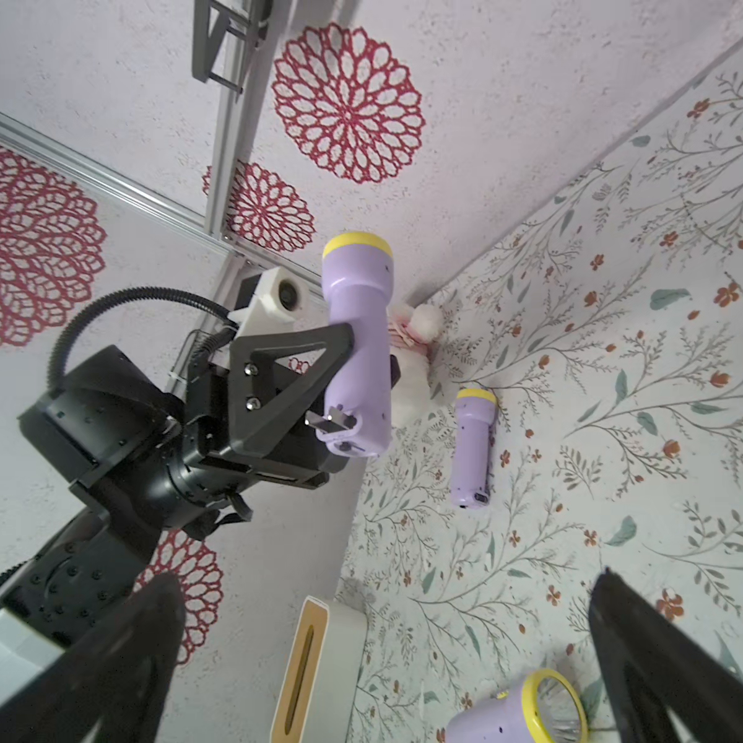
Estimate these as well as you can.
Input: The lilac flashlight near column 477, row 400: still ahead of the fingertips after they advance 56 centimetres in the direction they face?
Output: no
Input: How far should you strafe to line up with the lilac flashlight near column 477, row 400? Tell me briefly.
Output: Maybe 9.8 centimetres right.
